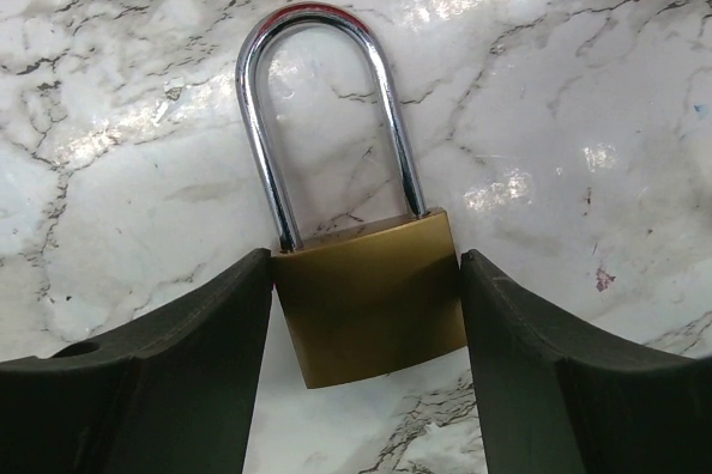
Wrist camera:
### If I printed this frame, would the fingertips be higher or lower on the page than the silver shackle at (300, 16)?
Lower.

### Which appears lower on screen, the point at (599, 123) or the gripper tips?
The gripper tips.

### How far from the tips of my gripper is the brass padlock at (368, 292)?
About 1.1 centimetres.

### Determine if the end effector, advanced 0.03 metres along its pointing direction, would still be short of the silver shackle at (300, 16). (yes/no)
Yes.

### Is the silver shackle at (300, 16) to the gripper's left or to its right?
Left.

